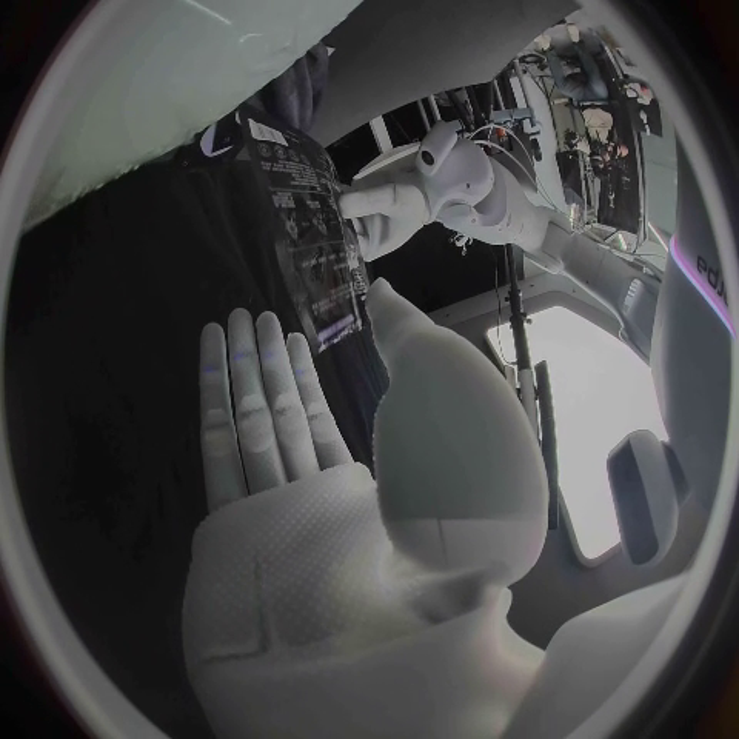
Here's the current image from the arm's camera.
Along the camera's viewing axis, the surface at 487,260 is 2.33 m out.
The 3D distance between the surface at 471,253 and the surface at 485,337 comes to 1.01 m.
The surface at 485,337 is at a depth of 2.00 m.
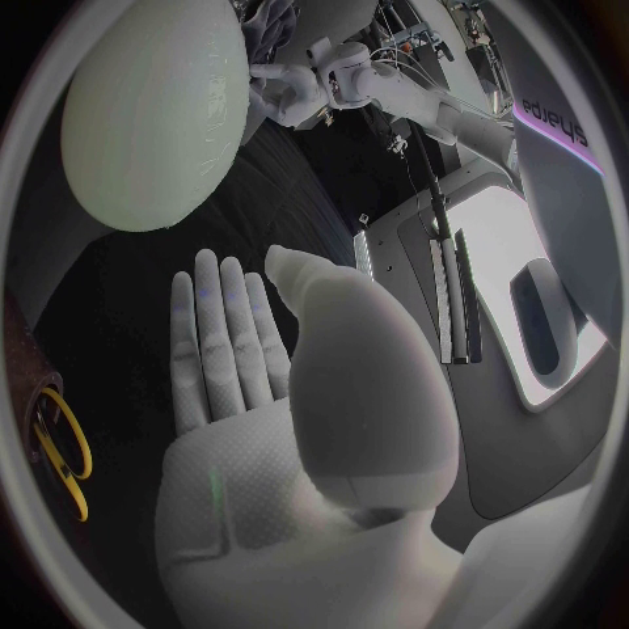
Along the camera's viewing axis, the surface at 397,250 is 2.04 m out.
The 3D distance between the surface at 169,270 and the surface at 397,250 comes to 2.29 m.
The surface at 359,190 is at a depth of 2.48 m.
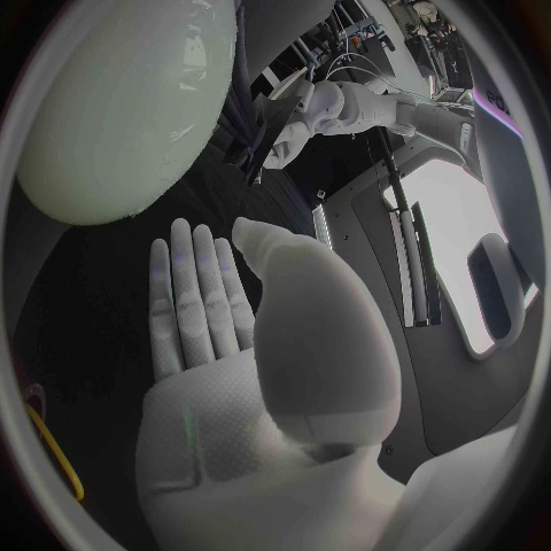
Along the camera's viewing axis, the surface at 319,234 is 2.42 m out.
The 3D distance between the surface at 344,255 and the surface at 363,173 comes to 1.48 m.
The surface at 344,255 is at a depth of 1.84 m.
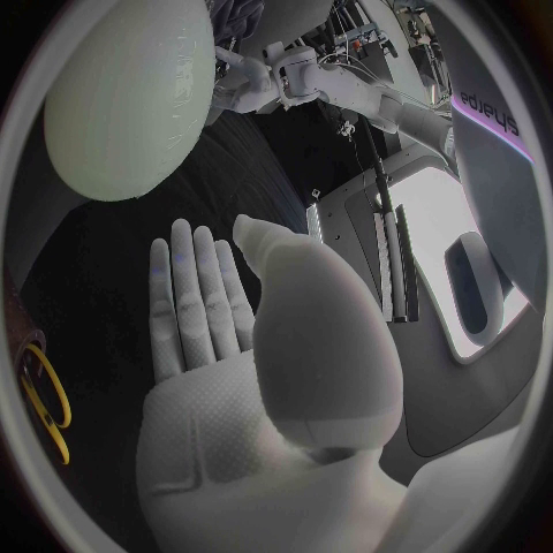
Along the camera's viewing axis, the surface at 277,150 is 2.40 m out.
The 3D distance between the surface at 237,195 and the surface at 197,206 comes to 0.46 m.
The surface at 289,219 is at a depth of 2.03 m.
